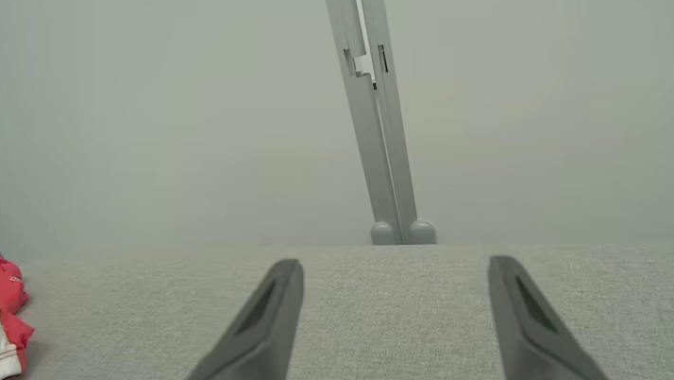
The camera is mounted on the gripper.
Q1. Quick one: depth of the grey wall post at pixel column 379, row 133 (cm)? Number only.
A1. 69.1

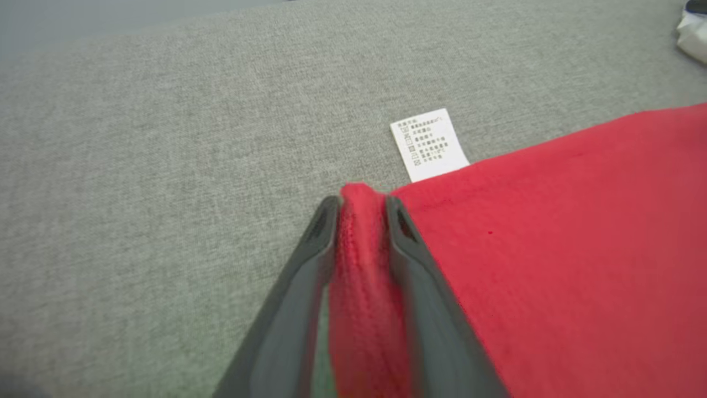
Q2. Quick one: depth of pixel column 600, row 276 (cm)? Number only.
A2. 9.0

